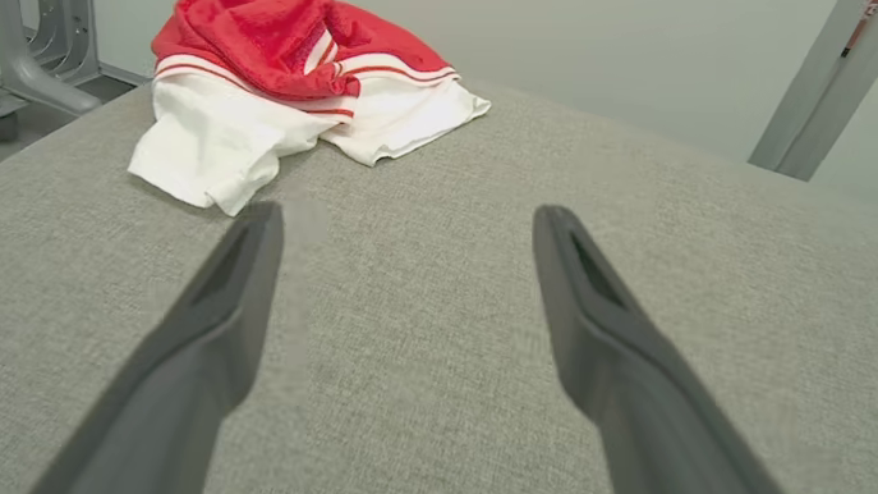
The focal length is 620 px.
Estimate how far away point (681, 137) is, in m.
0.762
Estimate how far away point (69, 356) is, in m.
0.224
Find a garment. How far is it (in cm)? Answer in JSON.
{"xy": [312, 91], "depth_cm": 34.9}
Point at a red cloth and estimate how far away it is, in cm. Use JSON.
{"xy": [249, 27], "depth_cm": 39.3}
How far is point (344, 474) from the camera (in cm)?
20.5
